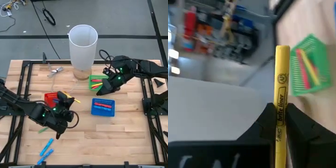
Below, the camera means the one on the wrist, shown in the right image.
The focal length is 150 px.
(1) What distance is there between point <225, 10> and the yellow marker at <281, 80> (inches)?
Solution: ~115.5 in
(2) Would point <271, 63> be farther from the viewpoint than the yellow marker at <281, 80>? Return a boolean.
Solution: True
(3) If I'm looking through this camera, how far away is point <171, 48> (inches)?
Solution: ~145.6 in
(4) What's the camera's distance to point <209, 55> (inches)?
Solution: ~152.8 in
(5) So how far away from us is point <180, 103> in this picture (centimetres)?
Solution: ~32.7 cm
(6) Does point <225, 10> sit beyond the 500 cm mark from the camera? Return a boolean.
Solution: False
